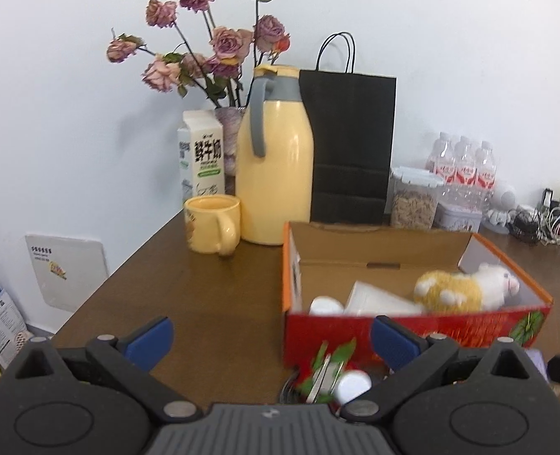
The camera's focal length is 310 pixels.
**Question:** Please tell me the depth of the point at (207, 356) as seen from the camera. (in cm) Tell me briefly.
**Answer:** The distance from the camera to the point at (207, 356) is 29.5 centimetres.

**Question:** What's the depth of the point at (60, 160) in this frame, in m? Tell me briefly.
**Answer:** The range from the camera to the point at (60, 160) is 0.814 metres.

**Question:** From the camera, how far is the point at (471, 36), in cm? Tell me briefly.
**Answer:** Measured from the camera, the point at (471, 36) is 58.1 centimetres away.

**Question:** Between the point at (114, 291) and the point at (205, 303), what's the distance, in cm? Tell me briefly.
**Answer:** The distance from the point at (114, 291) to the point at (205, 303) is 14.1 centimetres.

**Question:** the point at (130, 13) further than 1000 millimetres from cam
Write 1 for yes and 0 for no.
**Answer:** 0

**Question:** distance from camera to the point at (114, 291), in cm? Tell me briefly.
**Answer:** The point at (114, 291) lies at roughly 39.2 centimetres from the camera.

